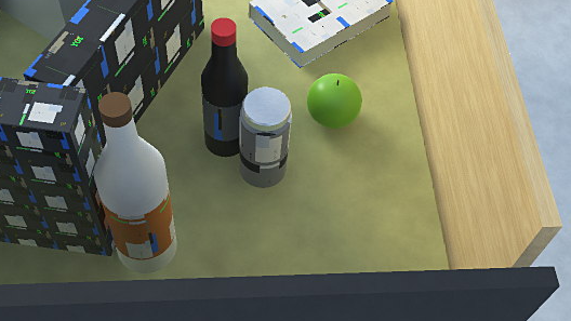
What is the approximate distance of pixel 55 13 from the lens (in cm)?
103.0

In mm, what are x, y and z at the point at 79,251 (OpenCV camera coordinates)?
(-263, 116, 910)

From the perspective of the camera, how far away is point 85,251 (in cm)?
90.8

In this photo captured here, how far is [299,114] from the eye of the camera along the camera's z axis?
105.5cm

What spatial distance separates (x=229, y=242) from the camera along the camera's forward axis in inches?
36.73

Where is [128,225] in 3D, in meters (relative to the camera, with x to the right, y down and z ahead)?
(-0.175, 0.072, 0.794)

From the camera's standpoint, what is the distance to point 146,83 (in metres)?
1.01

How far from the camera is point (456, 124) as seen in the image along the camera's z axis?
2.995ft

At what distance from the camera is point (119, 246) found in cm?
85.9

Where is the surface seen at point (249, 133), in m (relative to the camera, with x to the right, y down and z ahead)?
(-0.045, -0.034, 0.878)

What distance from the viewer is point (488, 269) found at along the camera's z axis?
64.9cm

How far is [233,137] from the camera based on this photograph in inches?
38.19
